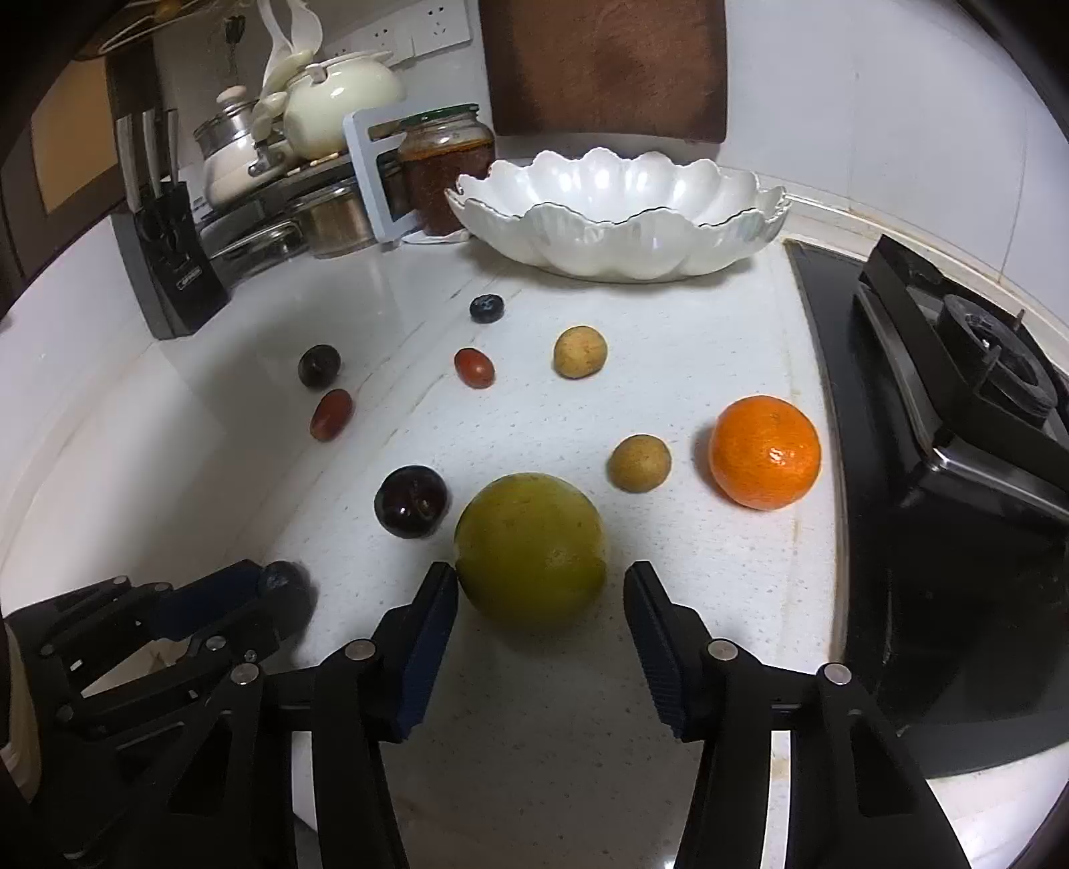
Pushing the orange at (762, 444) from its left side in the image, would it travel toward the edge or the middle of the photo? The edge.
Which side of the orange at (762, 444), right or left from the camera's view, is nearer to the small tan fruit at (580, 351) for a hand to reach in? Left.
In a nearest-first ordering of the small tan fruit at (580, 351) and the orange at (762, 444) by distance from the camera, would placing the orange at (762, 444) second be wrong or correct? Wrong.
